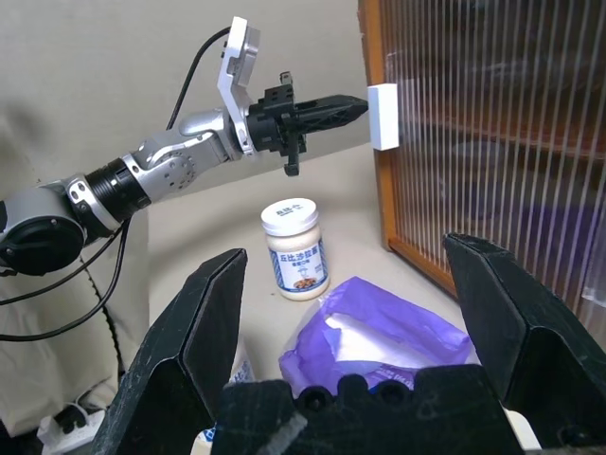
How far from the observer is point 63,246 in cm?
32.3

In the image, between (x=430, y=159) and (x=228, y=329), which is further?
(x=430, y=159)

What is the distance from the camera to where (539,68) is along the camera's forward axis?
0.700 feet

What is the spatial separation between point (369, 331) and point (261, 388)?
21.5 cm

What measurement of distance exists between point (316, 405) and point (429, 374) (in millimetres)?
19

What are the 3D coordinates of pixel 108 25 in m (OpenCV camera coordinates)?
(-0.397, -0.416, 0.765)

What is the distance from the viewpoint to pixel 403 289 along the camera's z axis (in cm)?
37.3

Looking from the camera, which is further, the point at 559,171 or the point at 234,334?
the point at 559,171

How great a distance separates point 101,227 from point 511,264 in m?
0.359

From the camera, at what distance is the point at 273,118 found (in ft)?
1.171

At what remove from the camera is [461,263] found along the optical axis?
0.096 meters

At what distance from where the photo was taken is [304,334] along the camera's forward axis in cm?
27.9

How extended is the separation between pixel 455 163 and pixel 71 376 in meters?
1.167

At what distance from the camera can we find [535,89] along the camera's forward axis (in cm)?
21.8

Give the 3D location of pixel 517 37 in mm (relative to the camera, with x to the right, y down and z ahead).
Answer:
(128, -111, 219)

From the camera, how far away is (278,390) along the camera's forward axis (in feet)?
0.199

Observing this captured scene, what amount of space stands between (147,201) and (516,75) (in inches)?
12.74

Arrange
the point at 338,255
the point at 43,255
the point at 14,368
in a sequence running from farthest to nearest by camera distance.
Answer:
the point at 14,368
the point at 338,255
the point at 43,255

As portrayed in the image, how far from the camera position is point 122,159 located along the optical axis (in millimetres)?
354

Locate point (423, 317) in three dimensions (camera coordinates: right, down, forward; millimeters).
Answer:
(88, 65, 268)

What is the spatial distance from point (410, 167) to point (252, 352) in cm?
22.0

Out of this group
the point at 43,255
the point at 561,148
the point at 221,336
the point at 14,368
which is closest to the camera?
the point at 221,336
